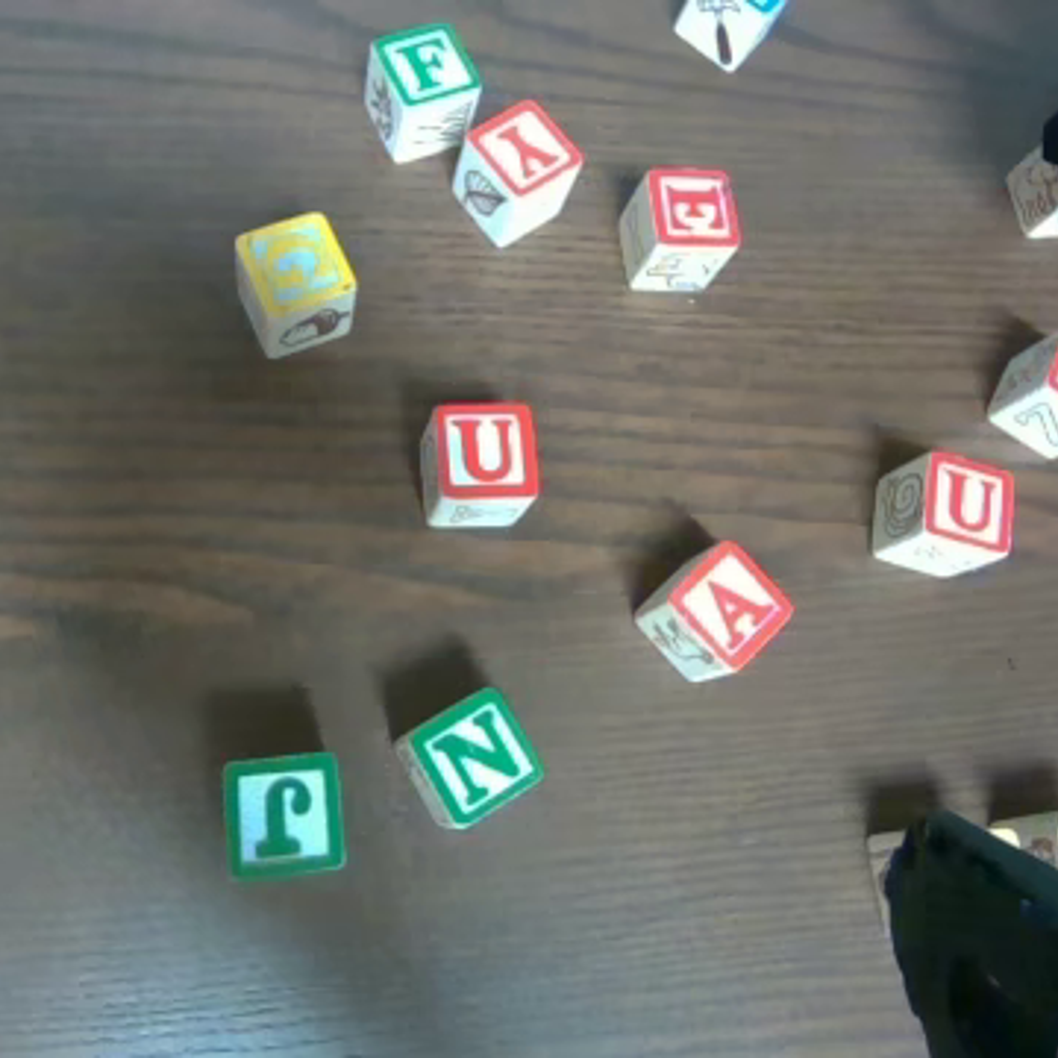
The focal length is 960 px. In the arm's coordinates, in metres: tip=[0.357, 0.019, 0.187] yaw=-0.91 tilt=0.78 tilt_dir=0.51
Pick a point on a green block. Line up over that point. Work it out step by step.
Green block: pixel (280, 789)
Going straight down, the gripper lands at: (317, 852)
Offset right in the picture ≈ -0.011 m
Offset up in the picture ≈ 0.016 m
Picture right, in the arm's axes = (cos(yaw), sin(yaw)) = (cos(-0.91), sin(-0.91)) = (0.614, -0.790)
Picture up, in the arm's axes = (-sin(yaw), cos(yaw)) = (0.790, 0.614)
Move = offset right × picture right + offset up × picture up = -0.011 × (0.614, -0.790) + 0.016 × (0.790, 0.614) = (0.006, 0.019) m
New position = tip + move = (0.357, 0.019) + (0.006, 0.019) = (0.363, 0.038) m
Distance to move = √(0.006² + 0.019²) = 0.01992 m
Lined up before the move (within 0.02 m)? 0.01992 < 0.02, so yes
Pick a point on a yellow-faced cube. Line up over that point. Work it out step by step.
Yellow-faced cube: pixel (295, 265)
Going straight down, the gripper lands at: (317, 852)
Offset right in the picture ≈ -0.014 m
Offset up in the picture ≈ 0.172 m
Picture right, in the arm's axes = (cos(yaw), sin(yaw)) = (cos(-0.91), sin(-0.91)) = (0.614, -0.790)
Picture up, in the arm's axes = (-sin(yaw), cos(yaw)) = (0.790, 0.614)
Move = offset right × picture right + offset up × picture up = -0.014 × (0.614, -0.790) + 0.172 × (0.790, 0.614) = (0.127, 0.117) m
New position = tip + move = (0.357, 0.019) + (0.127, 0.117) = (0.484, 0.136) m
Distance to move = √(0.127² + 0.117²) = 0.173 m
Lined up before the move (within 0.02 m)? 0.173 ≥ 0.02, so no
